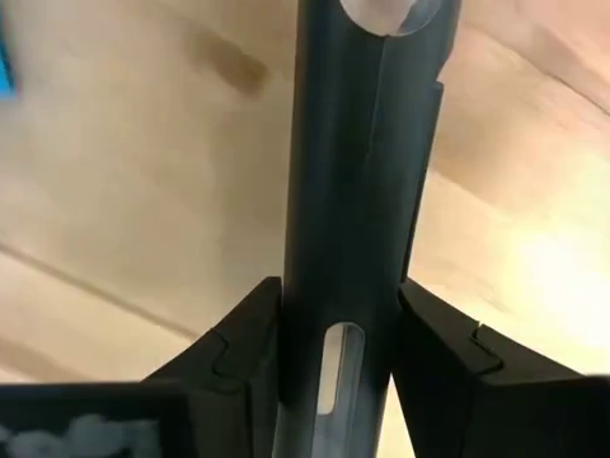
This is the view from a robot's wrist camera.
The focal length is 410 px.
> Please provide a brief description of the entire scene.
A long, dark object with a narrow slot near its lower end extends through the centre of the view, between the black fingers of a gripper. Behind it is a blurred, light brown surface that resembles wood, with a bright area on the right. A small patch of blue is visible at the left edge.
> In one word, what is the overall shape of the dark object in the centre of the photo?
Elongated
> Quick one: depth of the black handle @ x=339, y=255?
The depth is 0.078 m.
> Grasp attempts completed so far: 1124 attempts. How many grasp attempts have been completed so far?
A total of 1124 grasp attempts have been completed so far.
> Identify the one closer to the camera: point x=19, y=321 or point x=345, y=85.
That would be point x=345, y=85.
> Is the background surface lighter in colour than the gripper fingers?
Yes, it is lighter.
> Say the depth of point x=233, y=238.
It's 0.127 m away.
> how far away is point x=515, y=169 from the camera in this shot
0.121 m from the camera.
